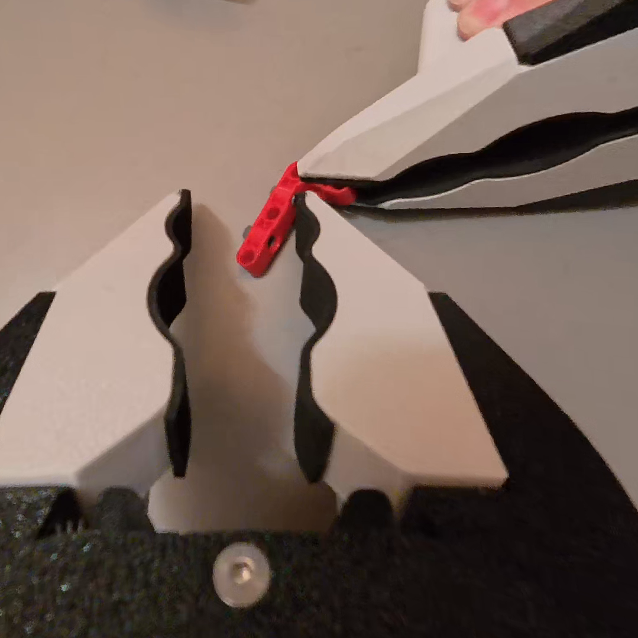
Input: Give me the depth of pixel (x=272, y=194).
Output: Close to 14.8 centimeters.
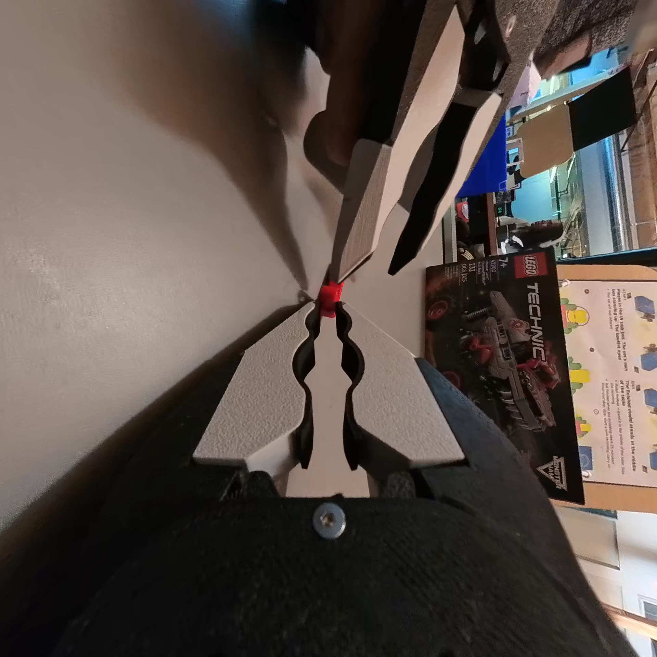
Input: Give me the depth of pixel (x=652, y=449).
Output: Close to 37.2 centimeters.
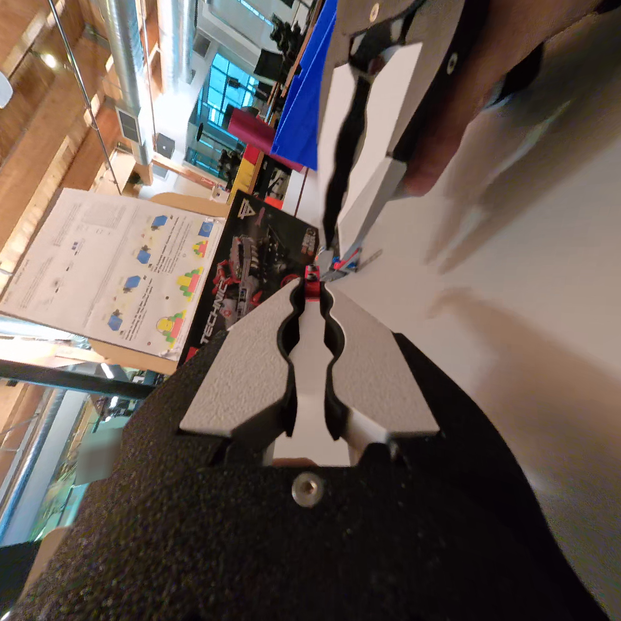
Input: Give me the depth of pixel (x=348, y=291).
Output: Close to 29.3 centimeters.
